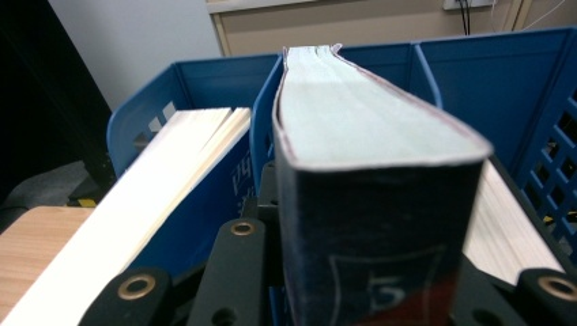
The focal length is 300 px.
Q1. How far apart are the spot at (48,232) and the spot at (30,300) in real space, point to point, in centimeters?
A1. They're about 49.0 cm apart.

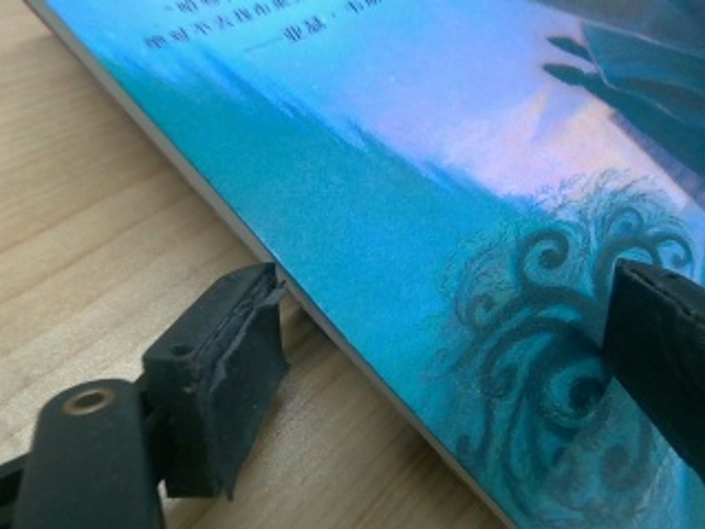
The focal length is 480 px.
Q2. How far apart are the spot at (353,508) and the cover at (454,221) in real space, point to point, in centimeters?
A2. They're about 6.9 cm apart.

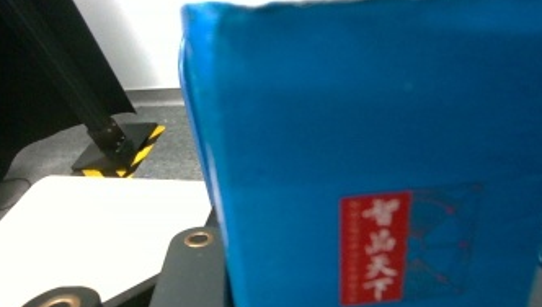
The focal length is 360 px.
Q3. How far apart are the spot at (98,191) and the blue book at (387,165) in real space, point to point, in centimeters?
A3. They're about 54.2 cm apart.

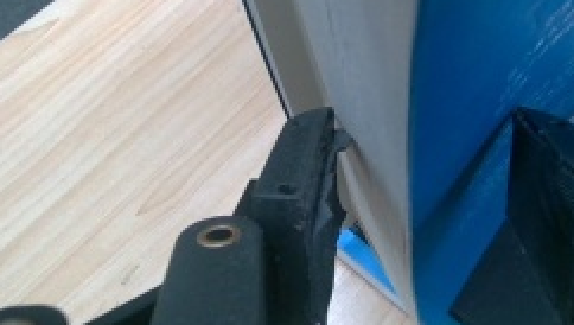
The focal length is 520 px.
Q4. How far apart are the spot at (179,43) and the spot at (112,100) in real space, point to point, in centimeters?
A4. They're about 6.2 cm apart.

